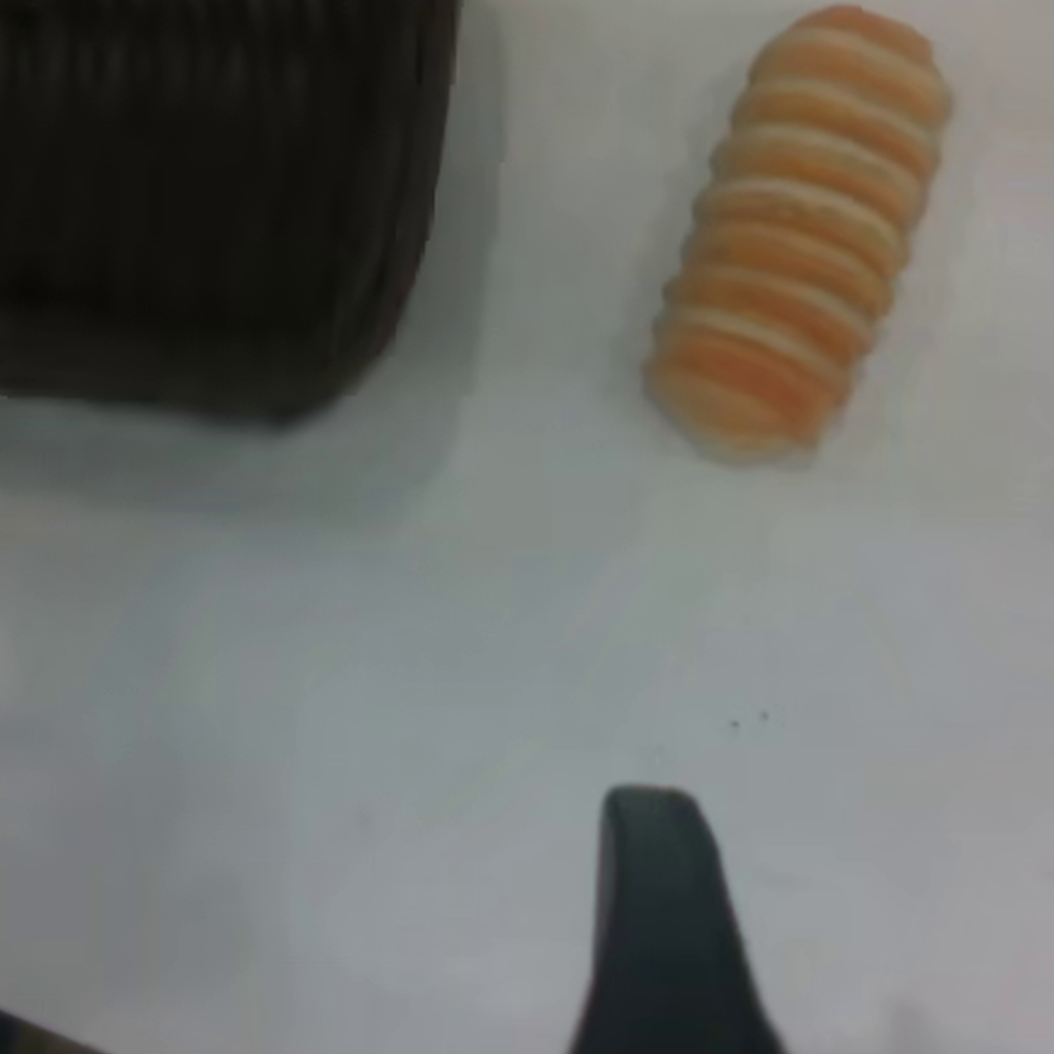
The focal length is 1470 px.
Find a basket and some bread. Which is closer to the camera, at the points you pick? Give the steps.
Basket: pixel (122, 166), depth: about 50.8 cm
Bread: pixel (829, 154), depth: about 44.4 cm
Depths: 44.4 < 50.8
Closer: bread
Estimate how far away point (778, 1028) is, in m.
0.404
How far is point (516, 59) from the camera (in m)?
0.519
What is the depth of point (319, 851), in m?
0.437
